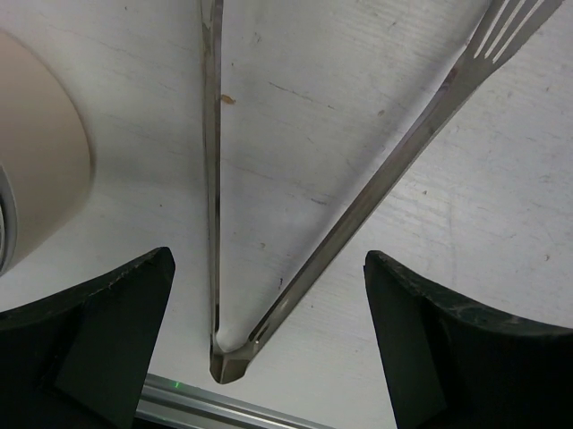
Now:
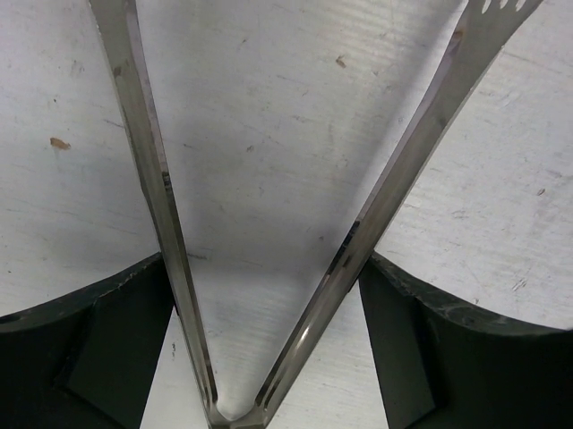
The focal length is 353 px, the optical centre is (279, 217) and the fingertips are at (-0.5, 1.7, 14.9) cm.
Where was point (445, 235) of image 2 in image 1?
[529, 196]
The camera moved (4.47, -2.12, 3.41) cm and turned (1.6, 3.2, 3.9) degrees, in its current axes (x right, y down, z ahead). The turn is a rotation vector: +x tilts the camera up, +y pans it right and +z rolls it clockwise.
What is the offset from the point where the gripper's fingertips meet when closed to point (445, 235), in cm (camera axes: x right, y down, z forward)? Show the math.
Match in image 1: (529, 196)
Lens distortion: small
Without the rotation = (529, 196) rotated by (-1.6, -3.2, -3.9) degrees = (499, 191)
Disparity in x = 499 - 445 = 54 px
Pixels from centre = 499 - 279 = 220 px
Depth = (focal length * move right - pixels from centre * move ahead) / disparity = (353 * 4.47 - 220 * 3.41) / 54 = (1577.91 - 750.2) / 54 = 827.71 / 54 = 15.3 cm
Right of the camera = (x - centre x) * depth / focal length = (445 - 279) * 15.3 / 353 = 7.2 cm
Down from the camera = (y - centre y) * depth / focal length = (235 - 217) * 15.3 / 353 = 0.8 cm
From the fingertips = (right, down, depth) - fingertips = (7.2, 0.8, 15.3) - (-0.5, 1.7, 14.9) = (7.7, -0.9, 0.4) cm
Between the fingers? no
